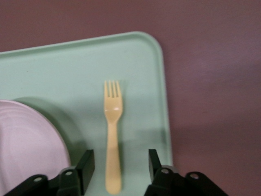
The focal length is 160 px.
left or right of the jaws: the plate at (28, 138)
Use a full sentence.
The lateral correction needed for the plate at (28, 138) is to the left.
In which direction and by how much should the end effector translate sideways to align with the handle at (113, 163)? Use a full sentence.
For the fingers to line up with the handle at (113, 163), the hand should shift 0.5 in left.
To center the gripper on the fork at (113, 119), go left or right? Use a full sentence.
The lateral correction needed for the fork at (113, 119) is to the left.
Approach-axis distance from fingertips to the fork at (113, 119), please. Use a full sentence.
For the fingertips to be even with the fork at (113, 119), the arm must advance 2.0 in.
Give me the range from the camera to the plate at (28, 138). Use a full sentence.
In camera coordinates, the plate at (28, 138) has a depth of 9.3 in.
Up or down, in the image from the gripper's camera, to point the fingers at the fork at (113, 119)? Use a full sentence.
For pointing at the fork at (113, 119), the required shift in the wrist image is up.
